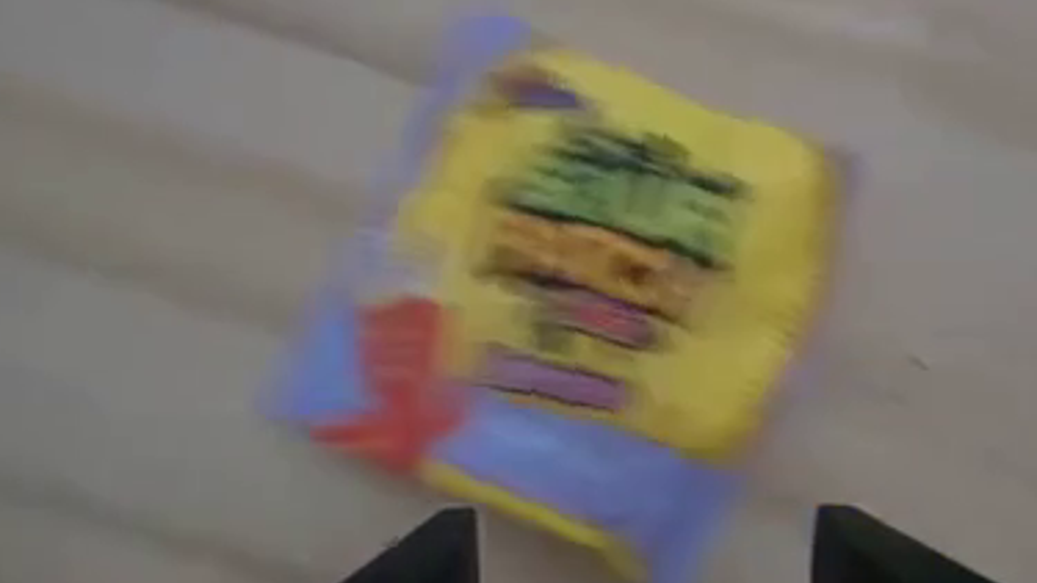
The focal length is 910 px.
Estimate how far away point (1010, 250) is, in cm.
16.3
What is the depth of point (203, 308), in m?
0.154
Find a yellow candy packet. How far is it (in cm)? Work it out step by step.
Pixel: (551, 341)
Endpoints: (380, 207), (778, 387)
Apparent size = √((778 - 380)² + (387 - 207)²) = 437 px
Actual size ≈ 7.5 cm
Distance = focal length · actual size / apparent size = 910 · 7.5 / 437 = 15.6 cm
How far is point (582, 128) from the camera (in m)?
0.154
